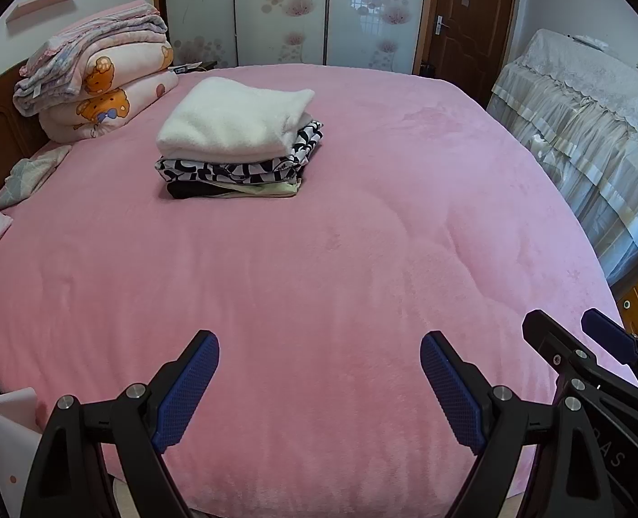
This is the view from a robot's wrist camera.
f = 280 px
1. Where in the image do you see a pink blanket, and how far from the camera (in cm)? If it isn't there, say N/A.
(318, 247), 43.9 cm
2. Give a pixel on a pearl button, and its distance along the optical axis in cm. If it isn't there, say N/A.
N/A
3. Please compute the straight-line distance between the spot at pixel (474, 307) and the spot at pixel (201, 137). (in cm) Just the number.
55.1
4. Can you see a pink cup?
no
